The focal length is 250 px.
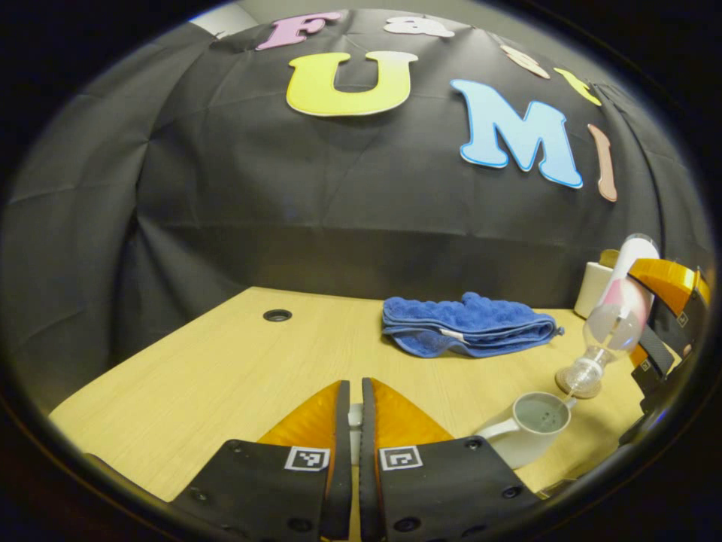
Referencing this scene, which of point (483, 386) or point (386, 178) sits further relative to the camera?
point (386, 178)

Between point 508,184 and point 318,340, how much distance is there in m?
0.57

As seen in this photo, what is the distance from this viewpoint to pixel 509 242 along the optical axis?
499 millimetres

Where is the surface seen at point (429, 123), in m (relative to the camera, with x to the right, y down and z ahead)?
(0.164, -0.395, 0.450)

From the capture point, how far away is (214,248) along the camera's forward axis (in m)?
0.54

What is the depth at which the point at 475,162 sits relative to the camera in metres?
0.46

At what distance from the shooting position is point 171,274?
50.2 centimetres

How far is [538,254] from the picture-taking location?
495 mm

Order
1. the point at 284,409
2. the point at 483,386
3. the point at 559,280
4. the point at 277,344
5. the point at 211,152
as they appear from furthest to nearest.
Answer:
the point at 559,280 → the point at 211,152 → the point at 277,344 → the point at 483,386 → the point at 284,409

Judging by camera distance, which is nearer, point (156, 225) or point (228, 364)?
point (228, 364)

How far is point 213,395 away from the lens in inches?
8.07

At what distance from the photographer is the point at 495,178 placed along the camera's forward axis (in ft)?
1.53

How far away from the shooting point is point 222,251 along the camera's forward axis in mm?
548

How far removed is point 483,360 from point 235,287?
61.9 cm

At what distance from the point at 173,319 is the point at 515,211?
38.46 inches

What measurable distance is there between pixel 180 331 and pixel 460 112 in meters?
0.81

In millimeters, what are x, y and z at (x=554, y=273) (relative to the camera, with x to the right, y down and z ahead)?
(529, 3, 501)
